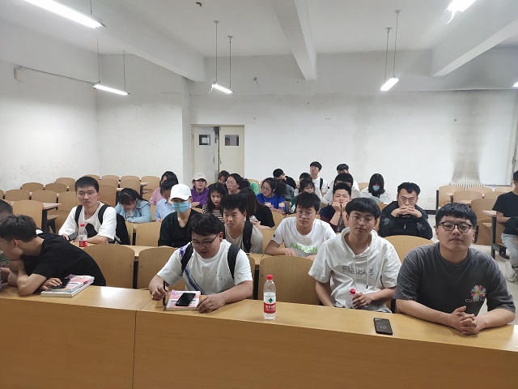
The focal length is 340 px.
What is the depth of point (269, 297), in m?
1.711
